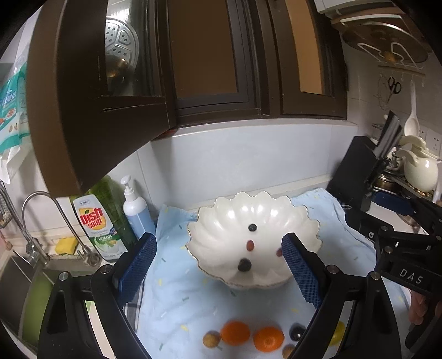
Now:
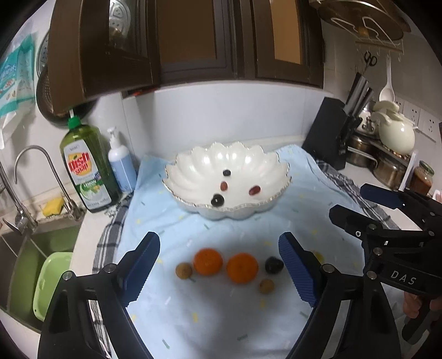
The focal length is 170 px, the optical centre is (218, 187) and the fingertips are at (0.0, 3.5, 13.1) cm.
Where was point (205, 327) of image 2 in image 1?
out of view
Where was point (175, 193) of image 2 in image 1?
[199, 257]
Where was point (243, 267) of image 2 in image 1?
[270, 338]
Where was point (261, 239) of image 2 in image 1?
[287, 307]
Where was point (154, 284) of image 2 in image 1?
[181, 349]
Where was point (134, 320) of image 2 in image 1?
out of view
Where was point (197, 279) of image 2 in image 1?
[224, 347]
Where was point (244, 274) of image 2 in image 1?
[270, 344]
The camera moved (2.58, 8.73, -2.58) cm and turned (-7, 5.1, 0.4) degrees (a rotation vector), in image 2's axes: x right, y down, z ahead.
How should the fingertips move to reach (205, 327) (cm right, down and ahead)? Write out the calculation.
In image 1: out of view, so can't triangulate
Depth by eye ≈ 16.9 cm
Right of the camera ≈ -1.8 cm
Down from the camera ≈ 18.6 cm
From the fingertips = (right, down, depth) - fingertips = (-1.8, 18.6, 16.9) - (0.0, 3.5, 13.1) = (-1.8, 15.1, 3.8) cm
Would closing now pinch that exact spot? no
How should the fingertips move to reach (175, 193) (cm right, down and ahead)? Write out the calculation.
In image 1: (199, 257)
Lens distortion: too large to triangulate
Depth by eye ≈ 35.0 cm
Right of the camera ≈ -9.2 cm
Down from the camera ≈ 1.1 cm
From the fingertips = (right, down, depth) - fingertips = (-9.2, 1.1, 35.0) - (0.0, 3.5, 13.1) = (-9.2, -2.4, 21.9) cm
Would closing now pinch that exact spot? no
